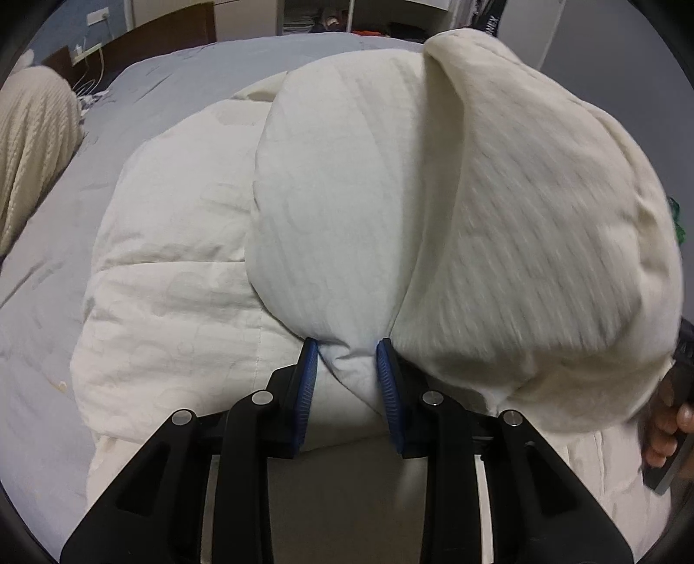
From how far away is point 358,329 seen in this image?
0.106 meters

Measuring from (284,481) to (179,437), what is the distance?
5.1 cm

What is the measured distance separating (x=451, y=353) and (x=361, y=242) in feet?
0.182

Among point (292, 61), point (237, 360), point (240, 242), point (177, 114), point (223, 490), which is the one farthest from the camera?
point (292, 61)

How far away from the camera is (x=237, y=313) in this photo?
0.120 metres

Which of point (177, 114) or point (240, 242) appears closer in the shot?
point (240, 242)

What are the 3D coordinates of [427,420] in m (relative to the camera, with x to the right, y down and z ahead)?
(0.024, 0.040, 0.069)

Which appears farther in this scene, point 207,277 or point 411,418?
point 207,277

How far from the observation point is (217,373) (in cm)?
10.7

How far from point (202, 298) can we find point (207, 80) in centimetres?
50.5

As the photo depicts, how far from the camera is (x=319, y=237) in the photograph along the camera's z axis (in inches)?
4.33

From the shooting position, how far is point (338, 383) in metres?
0.111

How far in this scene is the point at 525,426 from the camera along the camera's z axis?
5.9cm

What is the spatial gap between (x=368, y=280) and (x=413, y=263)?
0.064 feet

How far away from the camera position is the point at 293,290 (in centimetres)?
11.2

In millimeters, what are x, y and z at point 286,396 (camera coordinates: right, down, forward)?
(-19, 36, 80)

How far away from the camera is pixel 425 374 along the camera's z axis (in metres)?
0.092

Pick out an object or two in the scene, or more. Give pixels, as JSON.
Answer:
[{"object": "cream quilted puffer jacket", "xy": [173, 269]}, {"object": "grey bed", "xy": [44, 277]}, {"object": "cream knit blanket", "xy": [31, 143]}]
